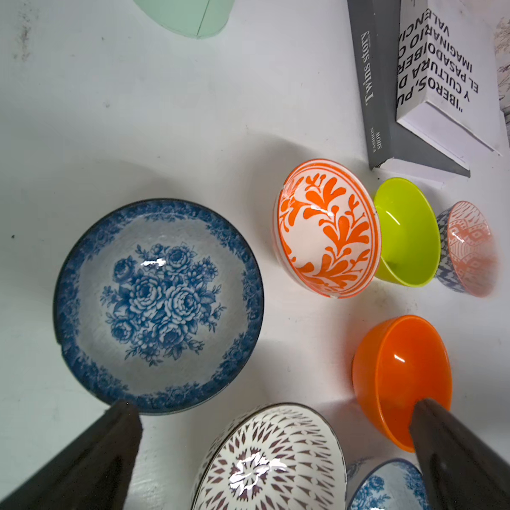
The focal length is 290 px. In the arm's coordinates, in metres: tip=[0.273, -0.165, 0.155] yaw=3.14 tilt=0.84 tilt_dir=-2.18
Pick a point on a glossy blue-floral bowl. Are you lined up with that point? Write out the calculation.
Glossy blue-floral bowl: pixel (159, 296)
Going straight down, the gripper lands at: (182, 360)
Gap right in the picture ~ -0.015 m
Gap up in the picture ~ 0.041 m
Picture right, in the arm's axes = (cos(yaw), sin(yaw)) = (cos(3.14), sin(3.14)) = (-1.000, 0.002)
Picture up, in the arm's axes = (-sin(yaw), cos(yaw)) = (-0.002, -1.000)
Move = gap right * picture right + gap up * picture up = -0.015 * (-1.000, 0.002) + 0.041 * (-0.002, -1.000) = (0.015, -0.041) m
Goal = tip + move = (0.273, -0.165) + (0.015, -0.041) = (0.288, -0.206) m
Distance to move = sqrt(0.015**2 + (-0.041)**2) = 0.044 m
Lined up (within 0.02 m)? 0.044 >= 0.02, so no
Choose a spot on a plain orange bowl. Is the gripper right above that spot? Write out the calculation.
Plain orange bowl: pixel (403, 372)
Going straight down, the gripper lands at: (182, 360)
Gap right in the picture ~ 0.234 m
Gap up in the picture ~ -0.032 m
Picture right, in the arm's axes = (cos(yaw), sin(yaw)) = (cos(3.14), sin(3.14)) = (-1.000, 0.002)
Picture up, in the arm's axes = (-sin(yaw), cos(yaw)) = (-0.002, -1.000)
Move = gap right * picture right + gap up * picture up = 0.234 * (-1.000, 0.002) + (-0.032) * (-0.002, -1.000) = (-0.234, 0.032) m
Goal = tip + move = (0.273, -0.165) + (-0.234, 0.032) = (0.039, -0.133) m
Distance to move = sqrt((-0.234)**2 + 0.032**2) = 0.236 m
Lined up (within 0.02 m)? 0.236 >= 0.02, so no
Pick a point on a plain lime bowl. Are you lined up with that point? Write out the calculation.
Plain lime bowl: pixel (411, 241)
Going straight down, the gripper lands at: (182, 360)
Gap right in the picture ~ 0.263 m
Gap up in the picture ~ 0.107 m
Picture right, in the arm's axes = (cos(yaw), sin(yaw)) = (cos(3.14), sin(3.14)) = (-1.000, 0.002)
Picture up, in the arm's axes = (-sin(yaw), cos(yaw)) = (-0.002, -1.000)
Move = gap right * picture right + gap up * picture up = 0.263 * (-1.000, 0.002) + 0.107 * (-0.002, -1.000) = (-0.263, -0.106) m
Goal = tip + move = (0.273, -0.165) + (-0.263, -0.106) = (0.010, -0.271) m
Distance to move = sqrt((-0.263)**2 + (-0.106)**2) = 0.284 m
Lined up (within 0.02 m)? 0.284 >= 0.02, so no
